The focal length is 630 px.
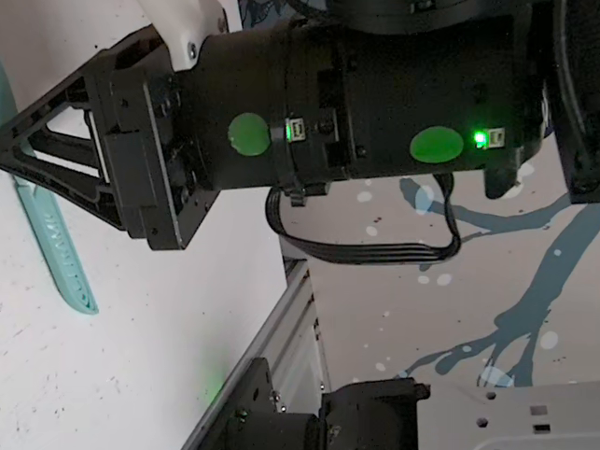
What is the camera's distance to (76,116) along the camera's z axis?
0.830 feet

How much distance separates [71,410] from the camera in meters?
0.306

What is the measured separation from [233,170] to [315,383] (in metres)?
0.559

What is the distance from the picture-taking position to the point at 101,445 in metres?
0.329

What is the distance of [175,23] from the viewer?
0.753 feet

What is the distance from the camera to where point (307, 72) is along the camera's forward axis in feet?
0.730

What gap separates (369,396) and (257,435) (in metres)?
0.085

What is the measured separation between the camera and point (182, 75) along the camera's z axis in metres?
0.235

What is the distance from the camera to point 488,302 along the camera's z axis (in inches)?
30.20

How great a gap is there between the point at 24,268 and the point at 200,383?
0.214 meters

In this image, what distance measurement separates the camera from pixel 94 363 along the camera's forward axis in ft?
1.081

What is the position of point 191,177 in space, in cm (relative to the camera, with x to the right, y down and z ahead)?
(-4.3, -1.7, 24.1)

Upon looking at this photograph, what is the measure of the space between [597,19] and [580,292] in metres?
0.601

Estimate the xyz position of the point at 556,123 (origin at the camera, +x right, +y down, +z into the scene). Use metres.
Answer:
(0.067, -0.026, 0.207)

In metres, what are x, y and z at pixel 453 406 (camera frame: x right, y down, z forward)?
(0.088, 0.108, 0.442)

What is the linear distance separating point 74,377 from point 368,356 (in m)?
0.544

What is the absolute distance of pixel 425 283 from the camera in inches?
30.61

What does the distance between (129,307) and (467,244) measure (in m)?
0.469
